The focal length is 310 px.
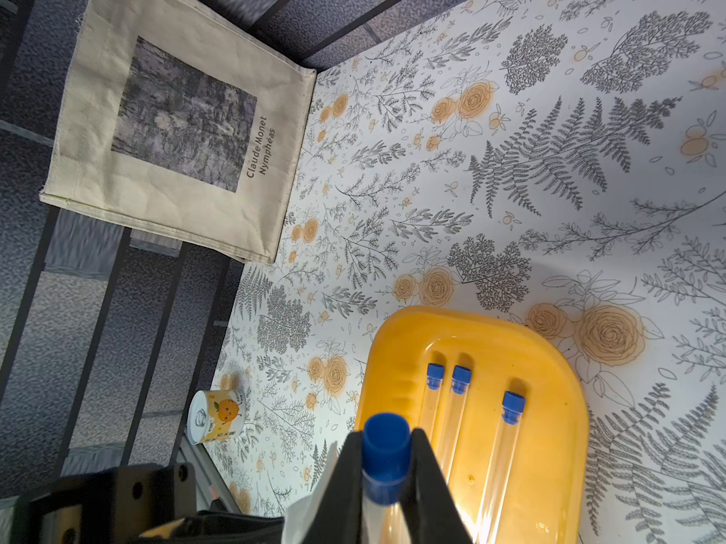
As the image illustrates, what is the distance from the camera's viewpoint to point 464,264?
294 mm

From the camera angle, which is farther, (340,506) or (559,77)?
(559,77)

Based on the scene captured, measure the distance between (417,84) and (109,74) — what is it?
0.42m

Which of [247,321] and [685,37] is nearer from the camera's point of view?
[685,37]

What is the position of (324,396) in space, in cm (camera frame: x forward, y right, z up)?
(39.5, -4.8, -15.0)

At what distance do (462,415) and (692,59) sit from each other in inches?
11.84

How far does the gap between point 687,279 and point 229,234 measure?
0.57 m

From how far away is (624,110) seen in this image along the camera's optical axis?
225 mm

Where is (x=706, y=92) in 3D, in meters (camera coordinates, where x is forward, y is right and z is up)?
(0.193, 0.234, 0.114)

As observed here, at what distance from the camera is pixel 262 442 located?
0.47 meters

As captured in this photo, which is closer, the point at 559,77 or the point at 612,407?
the point at 612,407

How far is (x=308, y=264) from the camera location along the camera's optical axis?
0.48m

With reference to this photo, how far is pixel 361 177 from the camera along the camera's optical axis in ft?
1.43

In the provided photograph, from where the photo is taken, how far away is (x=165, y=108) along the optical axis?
482 mm

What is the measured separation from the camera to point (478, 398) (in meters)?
0.25

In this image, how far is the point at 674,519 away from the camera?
16.5 cm

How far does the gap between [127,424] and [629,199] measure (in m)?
0.83

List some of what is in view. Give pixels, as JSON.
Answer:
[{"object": "yellow tray", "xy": [564, 377]}]
